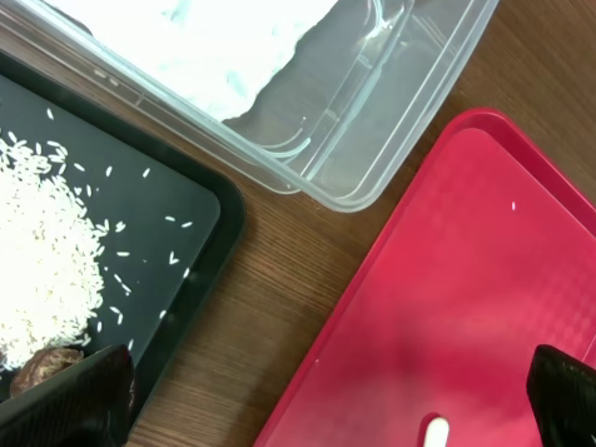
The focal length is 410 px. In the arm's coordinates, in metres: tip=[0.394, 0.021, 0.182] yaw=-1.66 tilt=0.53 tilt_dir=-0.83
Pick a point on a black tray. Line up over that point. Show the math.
Black tray: pixel (185, 192)
Spot straight below the gripper: (230, 253)
Offset right in the image ≈ -0.028 m
Offset up in the image ≈ 0.040 m
Image right, in the arm's axes = (cos(yaw), sin(yaw)) = (cos(-1.66), sin(-1.66)) = (-0.089, -0.996)
Image up, in the arm's axes = (-sin(yaw), cos(yaw)) = (0.996, -0.089)
Move = offset right × image right + offset up × image up = -0.028 × (-0.089, -0.996) + 0.040 × (0.996, -0.089) = (0.042, 0.024) m
Target = tip + move = (0.394, 0.021) + (0.042, 0.024) = (0.436, 0.045) m
Length of the move = √(0.042² + 0.024²) = 0.048 m
Lined up already (within 0.02 m)? 0.048 ≥ 0.02, so no
